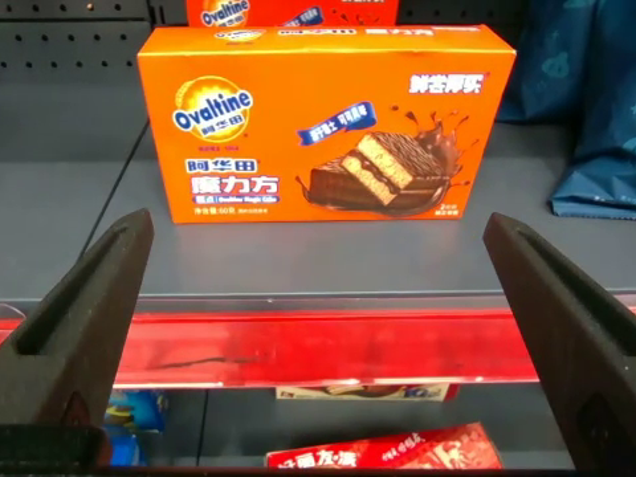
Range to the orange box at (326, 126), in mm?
234mm
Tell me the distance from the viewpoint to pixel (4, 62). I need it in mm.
421mm
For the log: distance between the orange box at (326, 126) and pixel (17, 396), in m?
0.197m
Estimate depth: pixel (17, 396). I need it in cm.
6.3cm
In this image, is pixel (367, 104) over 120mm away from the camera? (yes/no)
Yes
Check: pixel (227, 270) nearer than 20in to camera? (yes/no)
Yes
